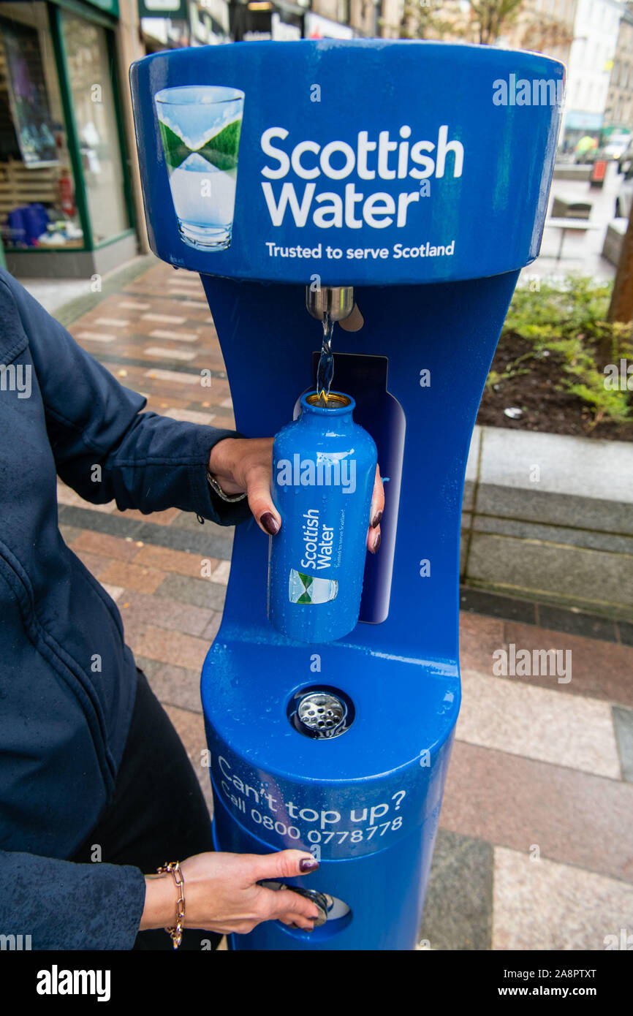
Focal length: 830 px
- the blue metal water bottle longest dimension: 20.1cm
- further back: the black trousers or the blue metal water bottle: the black trousers
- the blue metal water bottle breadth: 7.1cm
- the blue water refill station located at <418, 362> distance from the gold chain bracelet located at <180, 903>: 48.9cm
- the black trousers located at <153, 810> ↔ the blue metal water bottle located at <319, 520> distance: 41.5cm
